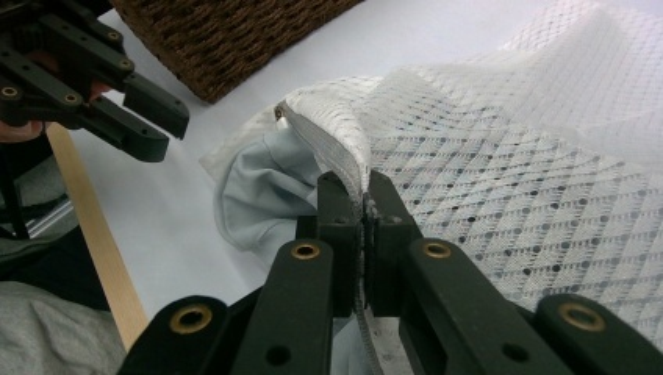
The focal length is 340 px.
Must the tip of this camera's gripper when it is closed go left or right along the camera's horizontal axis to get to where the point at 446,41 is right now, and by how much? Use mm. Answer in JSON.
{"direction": "right", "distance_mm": 91}

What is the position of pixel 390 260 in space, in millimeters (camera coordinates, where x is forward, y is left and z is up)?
(79, -14, -17)

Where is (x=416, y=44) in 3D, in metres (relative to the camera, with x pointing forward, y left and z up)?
(0.298, -0.076, 0.126)

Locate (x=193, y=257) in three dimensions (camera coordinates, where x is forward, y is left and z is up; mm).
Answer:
(248, 101, -51)

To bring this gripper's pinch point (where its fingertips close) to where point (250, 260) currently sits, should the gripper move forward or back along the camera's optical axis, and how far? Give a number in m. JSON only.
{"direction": "forward", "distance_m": 0.123}

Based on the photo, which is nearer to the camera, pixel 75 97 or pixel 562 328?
pixel 562 328

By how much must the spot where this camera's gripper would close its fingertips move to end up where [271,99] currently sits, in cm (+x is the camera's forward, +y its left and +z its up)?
(19.6, 6.3, 8.7)

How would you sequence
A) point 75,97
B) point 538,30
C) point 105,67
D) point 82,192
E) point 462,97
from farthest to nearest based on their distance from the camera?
point 82,192
point 538,30
point 462,97
point 105,67
point 75,97

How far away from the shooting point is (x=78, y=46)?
0.617ft

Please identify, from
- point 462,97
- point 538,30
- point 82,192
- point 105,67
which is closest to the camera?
point 105,67

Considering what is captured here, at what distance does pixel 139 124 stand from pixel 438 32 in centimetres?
25.2

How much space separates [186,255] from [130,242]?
2.23 inches

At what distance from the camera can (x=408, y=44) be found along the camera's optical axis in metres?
0.300

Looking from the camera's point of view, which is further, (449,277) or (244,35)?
(244,35)

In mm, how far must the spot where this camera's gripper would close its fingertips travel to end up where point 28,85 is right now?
173

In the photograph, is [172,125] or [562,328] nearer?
[562,328]

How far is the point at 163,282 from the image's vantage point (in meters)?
0.244

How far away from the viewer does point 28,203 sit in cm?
105.7

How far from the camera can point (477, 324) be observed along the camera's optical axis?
0.052 m

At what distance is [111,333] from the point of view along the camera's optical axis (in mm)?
272

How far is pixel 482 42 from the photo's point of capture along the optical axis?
28.1 centimetres

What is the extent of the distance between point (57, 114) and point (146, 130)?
1.63 inches

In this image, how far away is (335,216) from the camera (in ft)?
0.266

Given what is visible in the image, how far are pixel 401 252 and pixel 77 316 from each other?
314 millimetres

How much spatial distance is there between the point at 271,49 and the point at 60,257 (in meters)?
0.285

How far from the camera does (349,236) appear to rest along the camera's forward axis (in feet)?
0.255

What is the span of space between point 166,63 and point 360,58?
0.187 meters
